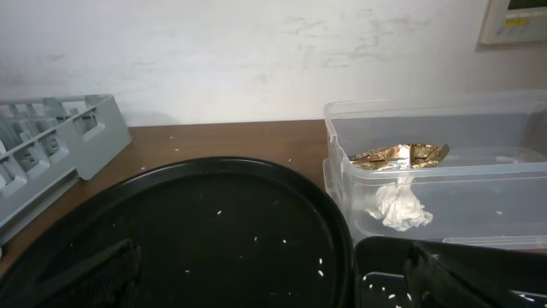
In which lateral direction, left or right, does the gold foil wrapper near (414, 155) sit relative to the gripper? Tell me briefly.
From the hand's current position, the gold foil wrapper near (414, 155) is to the right.
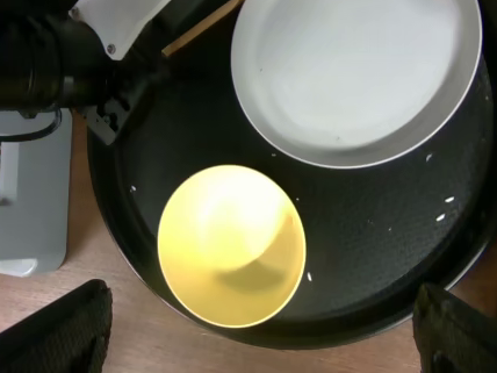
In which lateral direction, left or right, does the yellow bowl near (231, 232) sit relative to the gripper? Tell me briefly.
From the hand's current position, the yellow bowl near (231, 232) is to the left.
